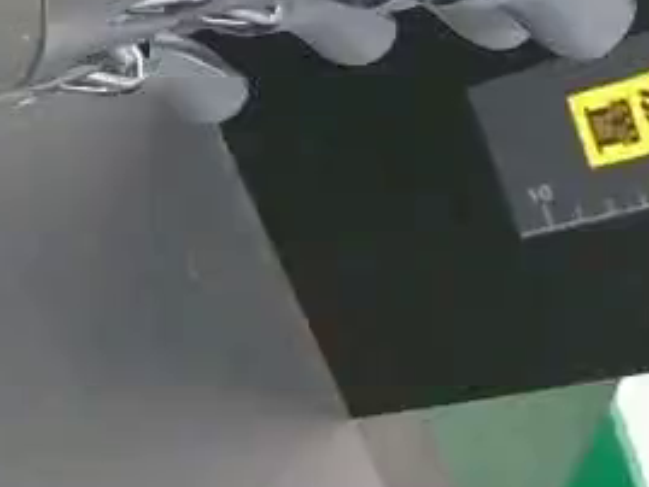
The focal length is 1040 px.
What's the depth to the point at x=375, y=266? A rough figure will do. 317 mm.
Estimate the camera's range to the point at x=614, y=169. A rough figure will do. 267 mm.
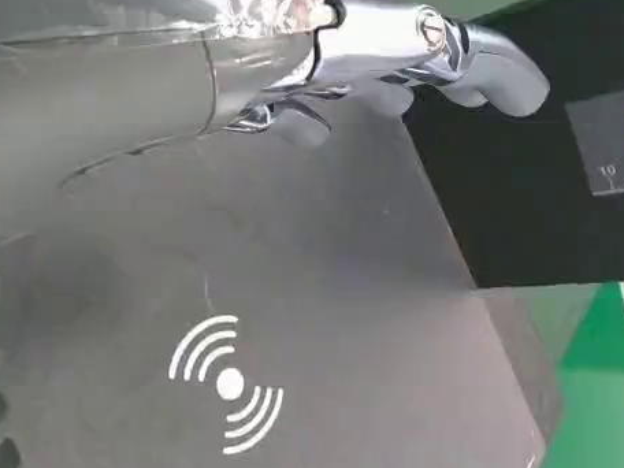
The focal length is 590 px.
What's the depth to the point at x=162, y=453? A rough figure will do. 197 mm.
Estimate the camera's range to the point at x=615, y=208. A rough figure will do. 246 mm.
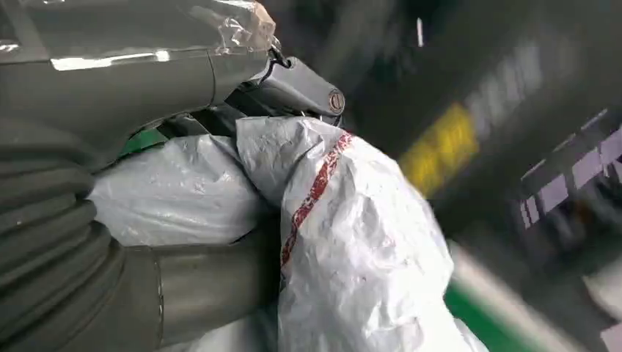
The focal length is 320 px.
What's the depth to the point at x=460, y=208? A rough figure will do. 254 mm.
Estimate the camera's range to the point at x=423, y=71. A rough figure will do. 231 mm.
